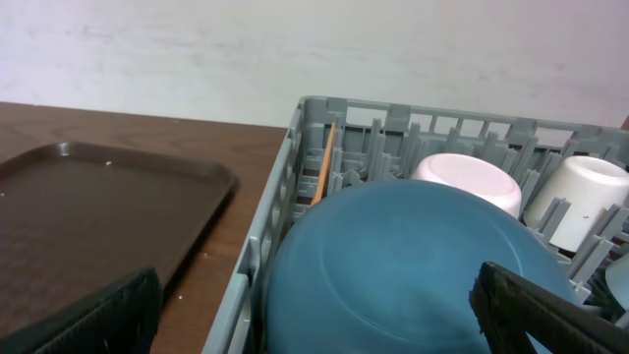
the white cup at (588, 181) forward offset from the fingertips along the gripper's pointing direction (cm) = 21
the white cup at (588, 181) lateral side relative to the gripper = right
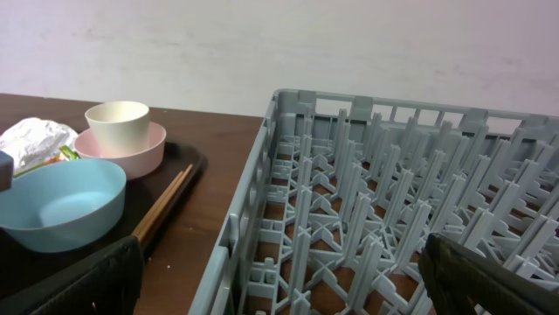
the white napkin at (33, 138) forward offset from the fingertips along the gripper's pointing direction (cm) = 28
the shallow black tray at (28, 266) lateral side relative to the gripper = left
